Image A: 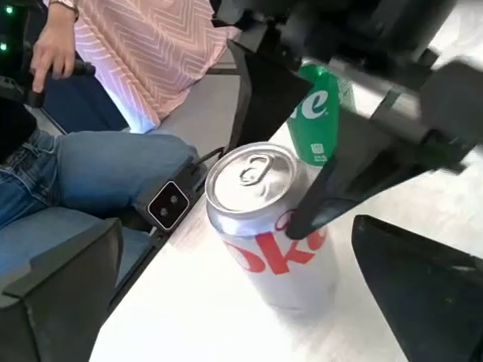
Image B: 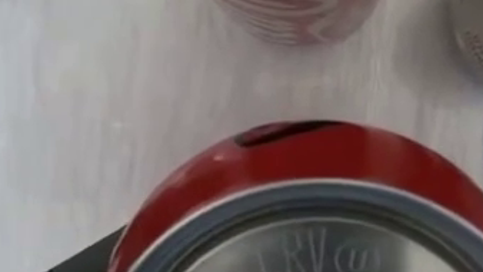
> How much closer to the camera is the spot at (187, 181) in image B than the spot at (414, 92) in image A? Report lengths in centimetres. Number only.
6.0
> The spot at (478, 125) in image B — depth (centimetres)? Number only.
15.8
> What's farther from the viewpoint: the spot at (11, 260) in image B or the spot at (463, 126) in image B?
spot at (11, 260) in image B
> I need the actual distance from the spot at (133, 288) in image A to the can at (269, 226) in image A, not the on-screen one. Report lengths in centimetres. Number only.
22.4
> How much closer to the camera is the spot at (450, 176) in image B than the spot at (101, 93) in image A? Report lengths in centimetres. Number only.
178.4
